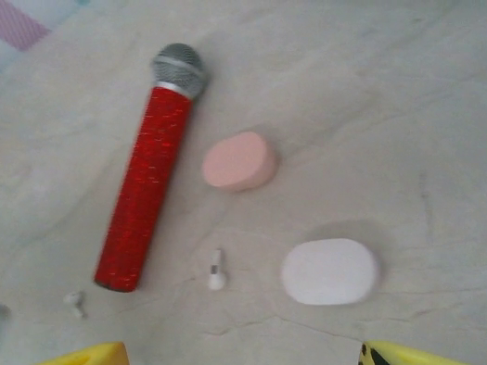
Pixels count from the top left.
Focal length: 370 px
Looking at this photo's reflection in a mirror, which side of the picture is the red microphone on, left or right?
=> right
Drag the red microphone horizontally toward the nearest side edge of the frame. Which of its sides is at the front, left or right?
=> left
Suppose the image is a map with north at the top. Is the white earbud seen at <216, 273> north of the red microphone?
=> no
